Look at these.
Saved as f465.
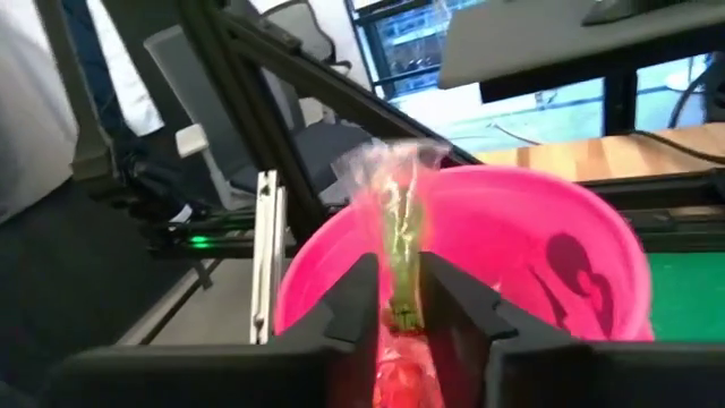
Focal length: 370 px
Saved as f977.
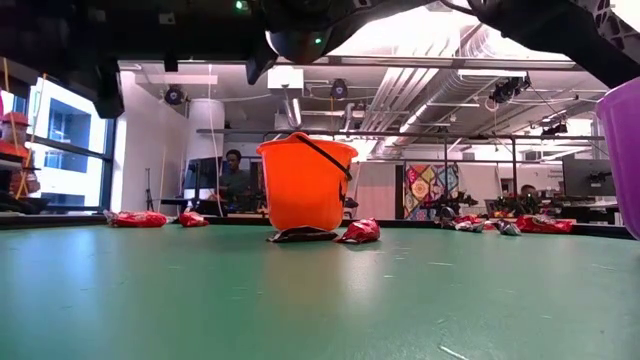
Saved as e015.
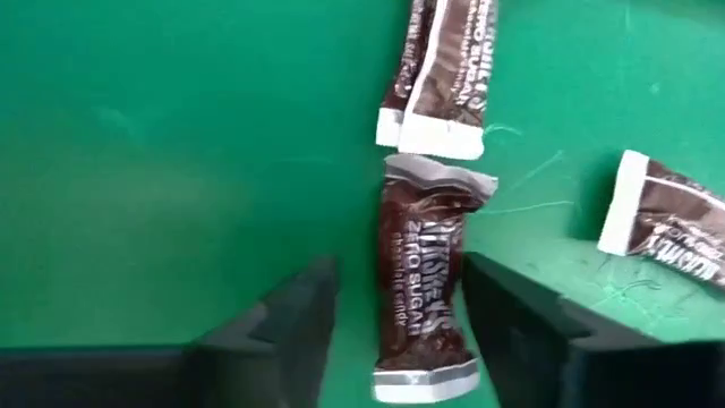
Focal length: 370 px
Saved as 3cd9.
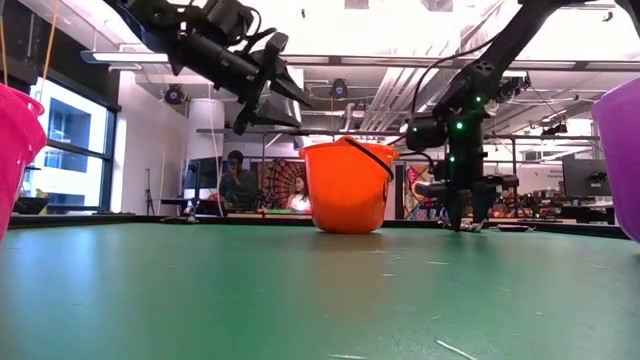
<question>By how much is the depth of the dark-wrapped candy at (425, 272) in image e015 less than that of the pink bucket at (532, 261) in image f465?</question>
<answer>10.9 cm.</answer>
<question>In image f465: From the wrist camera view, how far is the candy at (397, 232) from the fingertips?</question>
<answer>1.0 cm.</answer>
